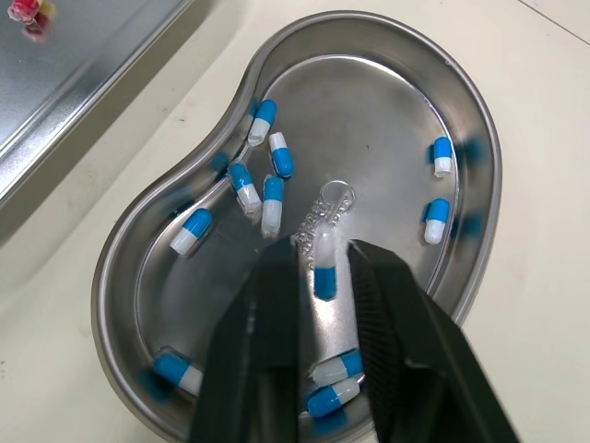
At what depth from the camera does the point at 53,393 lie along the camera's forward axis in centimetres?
12.6

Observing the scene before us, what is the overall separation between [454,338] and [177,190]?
3.94 inches

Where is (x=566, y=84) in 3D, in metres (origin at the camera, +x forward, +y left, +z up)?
(0.196, -0.149, 0.077)

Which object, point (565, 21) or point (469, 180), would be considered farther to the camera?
point (565, 21)

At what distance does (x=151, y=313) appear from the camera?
0.427 feet

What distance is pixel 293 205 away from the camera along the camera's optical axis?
152mm

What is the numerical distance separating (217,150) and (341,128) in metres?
0.065

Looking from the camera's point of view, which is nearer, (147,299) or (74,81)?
(147,299)

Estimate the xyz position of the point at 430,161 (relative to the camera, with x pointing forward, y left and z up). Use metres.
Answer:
(0.170, -0.064, 0.029)

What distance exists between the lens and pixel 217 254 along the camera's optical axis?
0.141 metres

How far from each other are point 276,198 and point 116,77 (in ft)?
0.246

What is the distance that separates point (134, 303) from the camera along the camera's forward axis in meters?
0.126

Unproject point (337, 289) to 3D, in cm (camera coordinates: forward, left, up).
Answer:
(14.7, -1.7, -2.7)

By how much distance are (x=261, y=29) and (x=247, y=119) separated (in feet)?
0.210

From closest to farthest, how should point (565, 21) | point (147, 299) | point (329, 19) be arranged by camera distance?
1. point (147, 299)
2. point (329, 19)
3. point (565, 21)

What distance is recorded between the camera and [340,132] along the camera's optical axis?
0.167 metres

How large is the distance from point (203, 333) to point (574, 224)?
180mm

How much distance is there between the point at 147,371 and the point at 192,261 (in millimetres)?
41

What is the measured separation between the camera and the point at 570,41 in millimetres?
205

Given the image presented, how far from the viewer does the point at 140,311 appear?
12.8 centimetres

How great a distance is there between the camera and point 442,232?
0.158 meters

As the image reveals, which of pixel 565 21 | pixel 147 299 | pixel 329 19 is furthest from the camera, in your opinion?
pixel 565 21

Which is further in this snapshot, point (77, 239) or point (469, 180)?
point (469, 180)
